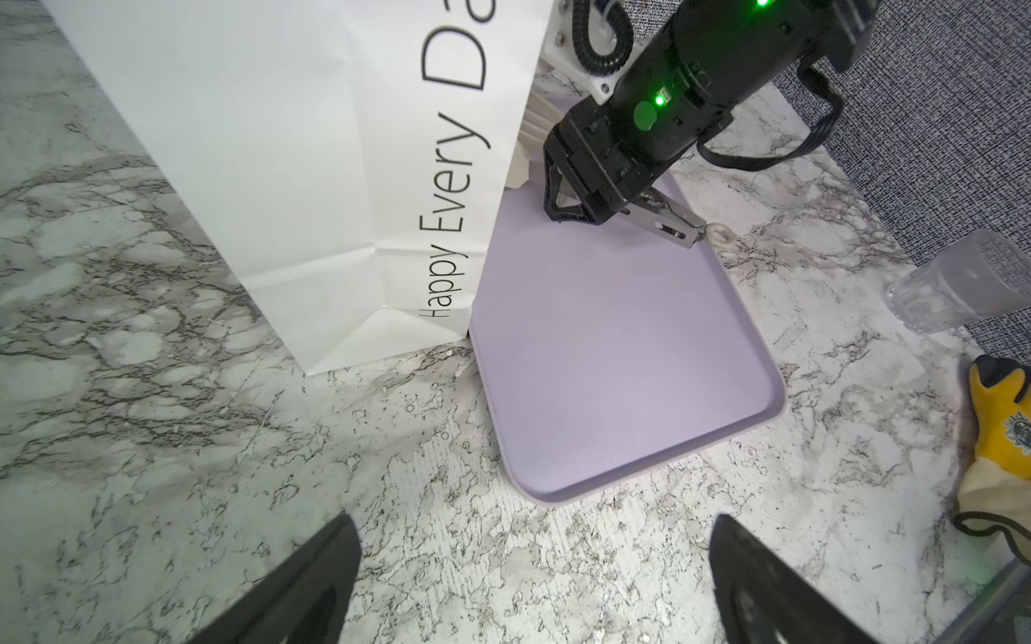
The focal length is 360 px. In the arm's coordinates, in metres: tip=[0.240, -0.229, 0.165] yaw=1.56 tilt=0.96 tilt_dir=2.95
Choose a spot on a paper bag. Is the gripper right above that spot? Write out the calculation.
Paper bag: pixel (324, 122)
Where the gripper would land: (466, 531)
Offset right in the picture ≈ -0.070 m
Offset up in the picture ≈ 0.110 m
Picture right, in the arm's axes = (cos(yaw), sin(yaw)) = (cos(1.56), sin(1.56)) = (0.011, 1.000)
Picture up, in the arm's axes = (-sin(yaw), cos(yaw)) = (-1.000, 0.011)
Move = offset right × picture right + offset up × picture up = -0.070 × (0.011, 1.000) + 0.110 × (-1.000, 0.011) = (-0.111, -0.069) m
Target = tip + move = (0.240, -0.229) + (-0.111, -0.069) = (0.129, -0.298) m
Length of the move = √((-0.111)² + (-0.069)²) = 0.131 m
Lined up (within 0.02 m)? 0.131 ≥ 0.02, so no
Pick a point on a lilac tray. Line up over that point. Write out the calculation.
Lilac tray: pixel (628, 367)
Where the gripper would land: (466, 531)
Offset right in the picture ≈ 0.128 m
Offset up in the picture ≈ 0.114 m
Picture right, in the arm's axes = (cos(yaw), sin(yaw)) = (cos(1.56), sin(1.56)) = (0.011, 1.000)
Picture up, in the arm's axes = (-sin(yaw), cos(yaw)) = (-1.000, 0.011)
Move = offset right × picture right + offset up × picture up = 0.128 × (0.011, 1.000) + 0.114 × (-1.000, 0.011) = (-0.113, 0.129) m
Target = tip + move = (0.240, -0.229) + (-0.113, 0.129) = (0.127, -0.100) m
Length of the move = √((-0.113)² + 0.129²) = 0.171 m
Already lined up (within 0.02 m)? 0.171 ≥ 0.02, so no
